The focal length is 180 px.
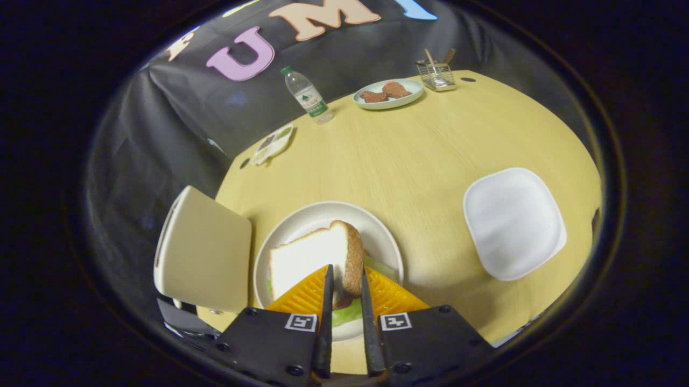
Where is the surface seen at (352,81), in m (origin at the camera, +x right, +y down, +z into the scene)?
(0.016, -0.589, 0.598)

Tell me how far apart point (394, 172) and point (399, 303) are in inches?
8.91

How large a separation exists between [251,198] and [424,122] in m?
0.459

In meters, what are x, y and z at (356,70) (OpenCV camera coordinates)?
(0.029, -0.630, 0.548)

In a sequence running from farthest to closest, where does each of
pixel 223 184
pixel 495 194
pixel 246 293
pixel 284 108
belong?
pixel 284 108
pixel 223 184
pixel 246 293
pixel 495 194

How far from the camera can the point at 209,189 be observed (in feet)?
2.262

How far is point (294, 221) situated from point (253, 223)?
0.481 ft

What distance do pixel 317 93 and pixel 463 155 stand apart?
0.424 metres

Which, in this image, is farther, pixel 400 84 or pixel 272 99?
pixel 272 99

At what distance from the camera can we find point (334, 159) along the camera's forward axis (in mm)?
357

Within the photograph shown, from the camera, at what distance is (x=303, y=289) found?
0.101 meters

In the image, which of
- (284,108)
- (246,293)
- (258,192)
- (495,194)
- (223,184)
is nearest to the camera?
(495,194)

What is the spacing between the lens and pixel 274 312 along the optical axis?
2.58 inches

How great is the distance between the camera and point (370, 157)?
0.317m

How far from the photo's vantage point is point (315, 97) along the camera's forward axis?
412mm

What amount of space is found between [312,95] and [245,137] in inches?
21.34

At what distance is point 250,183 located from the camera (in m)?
0.461

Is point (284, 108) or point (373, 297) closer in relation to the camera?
point (373, 297)

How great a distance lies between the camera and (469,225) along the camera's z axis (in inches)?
6.54

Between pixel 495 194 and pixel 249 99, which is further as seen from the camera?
pixel 249 99

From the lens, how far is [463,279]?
0.139m

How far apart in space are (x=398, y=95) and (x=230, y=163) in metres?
0.907

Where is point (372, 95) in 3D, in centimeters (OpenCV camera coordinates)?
(7.0, -36.2, 44.1)
